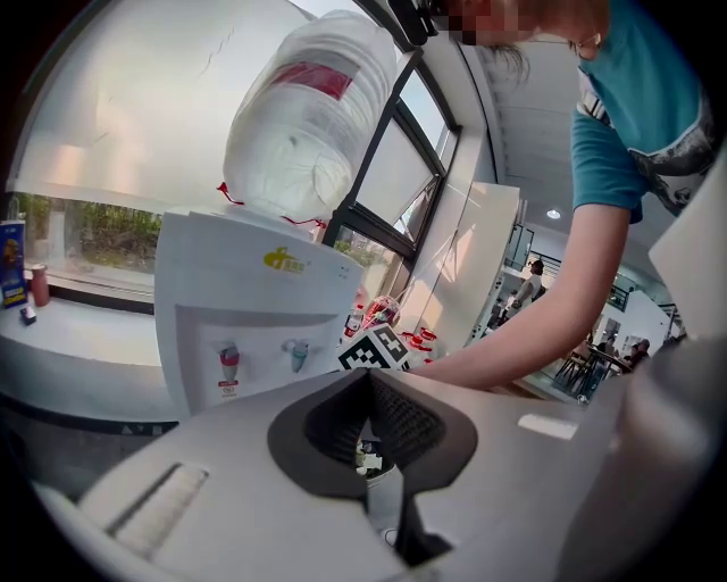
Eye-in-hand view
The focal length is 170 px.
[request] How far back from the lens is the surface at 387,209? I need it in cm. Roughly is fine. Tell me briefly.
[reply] Looks like 118 cm.
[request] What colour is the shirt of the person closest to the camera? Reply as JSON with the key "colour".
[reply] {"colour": "teal"}
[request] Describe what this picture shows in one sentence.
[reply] A fisheye view past a dark gripper shows a white water dispenser with a big clear bottle on top, while a person leans in from the right with an arm stretched forward.
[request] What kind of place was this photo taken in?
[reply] It was taken indoors, beside large windows in a bright room with other people in the background.
